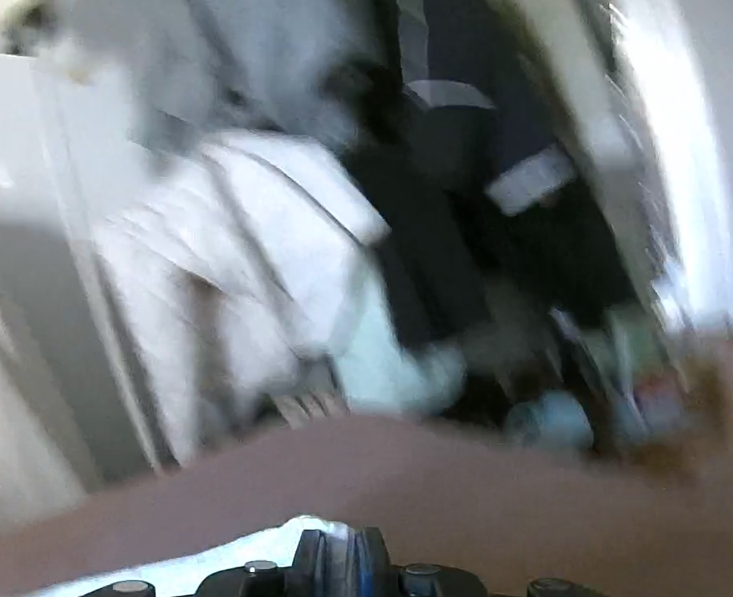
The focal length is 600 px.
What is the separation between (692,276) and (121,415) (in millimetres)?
2904

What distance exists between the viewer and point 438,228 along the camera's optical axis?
1.245 m

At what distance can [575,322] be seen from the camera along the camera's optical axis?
1726 millimetres

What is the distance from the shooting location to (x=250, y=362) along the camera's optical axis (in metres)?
1.165

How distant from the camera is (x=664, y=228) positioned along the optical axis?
117.04 inches

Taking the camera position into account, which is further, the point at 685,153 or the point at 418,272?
the point at 685,153

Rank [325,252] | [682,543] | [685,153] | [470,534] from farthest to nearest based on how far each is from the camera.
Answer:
[685,153], [325,252], [470,534], [682,543]

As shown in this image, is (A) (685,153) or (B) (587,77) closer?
(B) (587,77)

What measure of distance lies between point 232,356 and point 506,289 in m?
0.787

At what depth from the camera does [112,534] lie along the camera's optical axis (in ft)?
2.057

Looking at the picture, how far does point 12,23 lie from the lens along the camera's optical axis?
0.947 m

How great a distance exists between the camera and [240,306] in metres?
1.141

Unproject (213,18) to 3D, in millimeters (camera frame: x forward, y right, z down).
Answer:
(1192, -329, -637)

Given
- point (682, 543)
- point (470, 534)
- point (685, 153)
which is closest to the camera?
point (682, 543)

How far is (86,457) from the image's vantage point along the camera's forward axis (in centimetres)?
102.2

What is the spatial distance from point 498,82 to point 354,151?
1.110 ft

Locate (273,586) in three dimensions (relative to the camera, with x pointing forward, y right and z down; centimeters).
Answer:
(9.0, -1.6, 4.7)

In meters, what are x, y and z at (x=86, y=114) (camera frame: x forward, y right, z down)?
(1.242, -0.644, -0.457)

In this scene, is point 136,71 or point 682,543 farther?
point 136,71

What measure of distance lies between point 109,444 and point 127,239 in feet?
1.404

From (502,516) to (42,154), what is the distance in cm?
123.6

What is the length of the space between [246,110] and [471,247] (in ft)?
1.983

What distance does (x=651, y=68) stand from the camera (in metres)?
2.701
